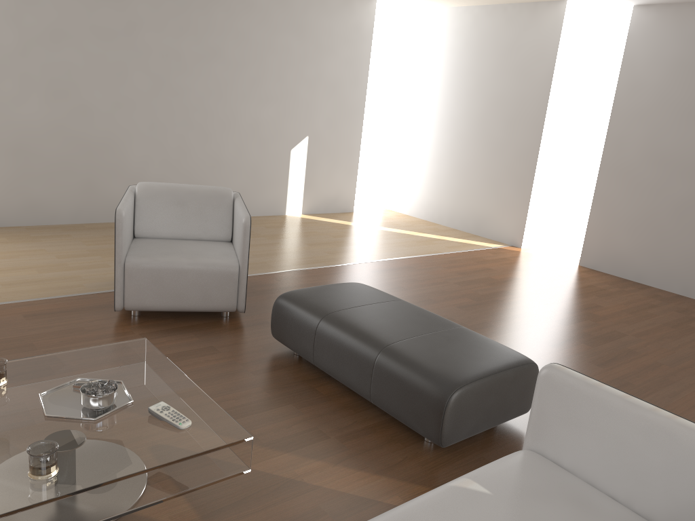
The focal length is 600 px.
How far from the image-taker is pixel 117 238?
3.36 m

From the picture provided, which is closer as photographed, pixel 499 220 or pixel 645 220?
pixel 645 220

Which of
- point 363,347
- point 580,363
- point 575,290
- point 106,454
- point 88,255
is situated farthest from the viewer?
point 575,290

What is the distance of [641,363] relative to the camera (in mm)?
3737

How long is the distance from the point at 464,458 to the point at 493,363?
42 centimetres

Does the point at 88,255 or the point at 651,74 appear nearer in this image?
the point at 88,255

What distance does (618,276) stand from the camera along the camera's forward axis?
19.3ft

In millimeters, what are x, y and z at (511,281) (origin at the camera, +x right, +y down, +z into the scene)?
(1446, 183, 5312)

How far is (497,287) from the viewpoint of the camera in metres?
5.05

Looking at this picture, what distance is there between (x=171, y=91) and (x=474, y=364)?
4.52 m

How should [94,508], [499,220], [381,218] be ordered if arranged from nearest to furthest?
[94,508], [499,220], [381,218]

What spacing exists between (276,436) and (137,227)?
2.02 meters

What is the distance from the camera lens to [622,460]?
1678mm

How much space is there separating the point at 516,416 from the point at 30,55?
4.79m

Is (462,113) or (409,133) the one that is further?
(409,133)

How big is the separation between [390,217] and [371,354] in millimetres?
5144

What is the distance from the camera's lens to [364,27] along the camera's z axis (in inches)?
281

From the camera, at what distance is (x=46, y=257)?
4542 mm

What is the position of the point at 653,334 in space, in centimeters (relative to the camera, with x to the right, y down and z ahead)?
(220, 53, 431)

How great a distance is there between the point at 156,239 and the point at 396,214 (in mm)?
4481

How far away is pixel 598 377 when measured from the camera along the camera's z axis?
345 centimetres

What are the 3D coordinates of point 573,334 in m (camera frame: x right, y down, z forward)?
(1.55, 0.51, 4.12)

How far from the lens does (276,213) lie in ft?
23.1
